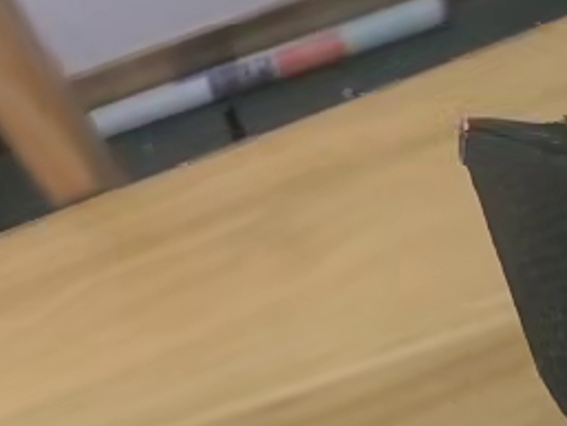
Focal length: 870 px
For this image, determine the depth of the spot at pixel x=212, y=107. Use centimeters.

125.7 centimeters

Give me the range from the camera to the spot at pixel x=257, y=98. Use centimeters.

124.0 centimeters

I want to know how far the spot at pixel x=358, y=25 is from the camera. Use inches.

47.8 inches

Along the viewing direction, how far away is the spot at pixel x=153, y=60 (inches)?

46.9 inches

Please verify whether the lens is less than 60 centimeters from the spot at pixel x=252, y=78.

No

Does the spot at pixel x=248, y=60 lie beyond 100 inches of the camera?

No

